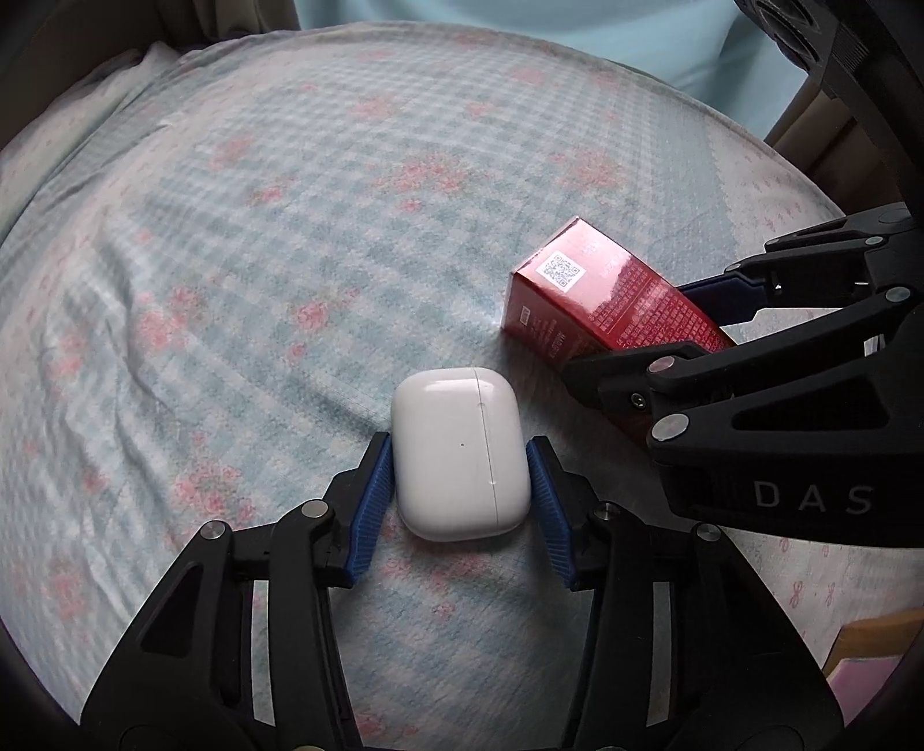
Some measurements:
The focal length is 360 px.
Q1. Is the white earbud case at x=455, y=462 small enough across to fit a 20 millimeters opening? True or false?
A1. false

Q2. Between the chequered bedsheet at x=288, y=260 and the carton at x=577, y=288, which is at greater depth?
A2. The chequered bedsheet is further away.

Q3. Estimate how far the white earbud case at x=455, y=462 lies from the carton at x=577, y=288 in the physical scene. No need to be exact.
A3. 7 centimeters

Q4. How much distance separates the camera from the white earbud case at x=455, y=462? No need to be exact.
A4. 11 centimeters or so.

